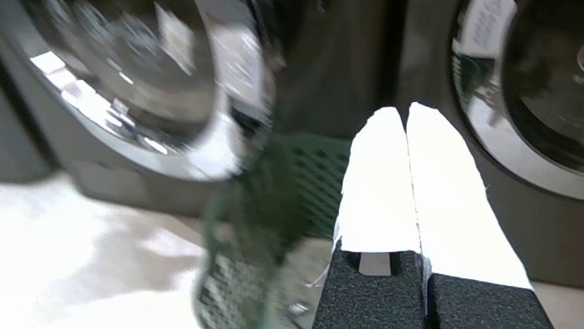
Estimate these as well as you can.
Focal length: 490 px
Query: Depth reading at the spot at pixel <255, 311> (inches)? Reply in plain English.
Result: The depth is 38 inches.
Query: What's the distance from my viewpoint to the spot at pixel <102, 273> (inches)? Reply in plain English.
Result: The camera is 43 inches from the spot at pixel <102, 273>.
Query: Please report the distance between the lens and the spot at pixel <449, 48>. [inches] Reply in plain English.
Result: It's roughly 26 inches from the lens.
Query: Does the spot at pixel <548, 64> lie farther from the camera than the spot at pixel <75, 216>? Write 1 for yes and 0 for no.
Result: 0
Query: is the spot at pixel <11, 194> closer than 120 inches to the camera
Write 1 for yes and 0 for no.
Result: 1
